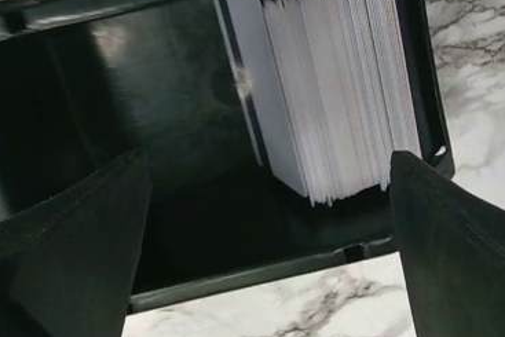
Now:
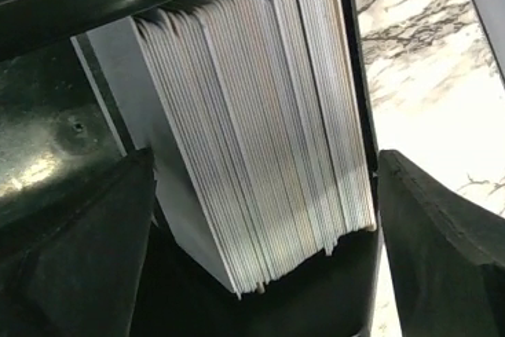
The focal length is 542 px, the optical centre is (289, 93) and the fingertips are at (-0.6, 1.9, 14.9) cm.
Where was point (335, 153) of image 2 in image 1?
[389, 106]
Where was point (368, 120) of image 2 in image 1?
[435, 101]
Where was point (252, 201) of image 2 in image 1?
[326, 132]
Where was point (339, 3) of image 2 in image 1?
out of view
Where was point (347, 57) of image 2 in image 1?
[399, 35]
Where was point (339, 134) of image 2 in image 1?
[392, 91]
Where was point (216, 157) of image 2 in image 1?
[304, 95]
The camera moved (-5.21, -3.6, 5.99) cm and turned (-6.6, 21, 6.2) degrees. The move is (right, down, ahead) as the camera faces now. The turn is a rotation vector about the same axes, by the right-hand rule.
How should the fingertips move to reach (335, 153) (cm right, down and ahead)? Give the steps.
In image 1: (389, 106)
Lens distortion: small
Without the rotation = (389, 106) rotated by (6.6, -21, -6.2) degrees = (186, 43)
Disparity in x = 186 - 335 = -149 px
Pixels from centre = 186 - 289 = -103 px
Depth = (focal length × move right - pixels from centre × move ahead) / disparity = (542 × (-5.21) - (-103) × 5.99) / (-149) = (-2823.82 - (-616.97)) / (-149) = -2206.85 / (-149) = 14.8 cm
Right of the camera = (x - centre x) × depth / focal length = (335 - 289) × 14.8 / 542 = 1.3 cm
Down from the camera = (y - centre y) × depth / focal length = (153 - 93) × 14.8 / 542 = 1.6 cm
Offset = (right, down, depth) - fingertips = (1.3, 1.6, 14.8) - (-0.6, 1.9, 14.9) = (1.9, -0.3, -0.1) cm
Between the fingers? yes
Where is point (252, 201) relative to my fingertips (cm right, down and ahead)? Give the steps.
In image 1: (326, 132)
Lens distortion: small
Without the rotation = (326, 132) rotated by (6.6, -21, -6.2) degrees = (123, 76)
Disparity in x = 123 - 252 = -129 px
Pixels from centre = 123 - 289 = -166 px
Depth = (focal length × move right - pixels from centre × move ahead) / disparity = (542 × (-5.21) - (-166) × 5.99) / (-129) = (-2823.82 - (-994.34)) / (-129) = -1829.48 / (-129) = 14.2 cm
Right of the camera = (x - centre x) × depth / focal length = (252 - 289) × 14.2 / 542 = -1.0 cm
Down from the camera = (y - centre y) × depth / focal length = (201 - 93) × 14.2 / 542 = 2.8 cm
Offset = (right, down, depth) - fingertips = (-1.0, 2.8, 14.2) - (-0.6, 1.9, 14.9) = (-0.4, 0.9, -0.7) cm
Between the fingers? yes
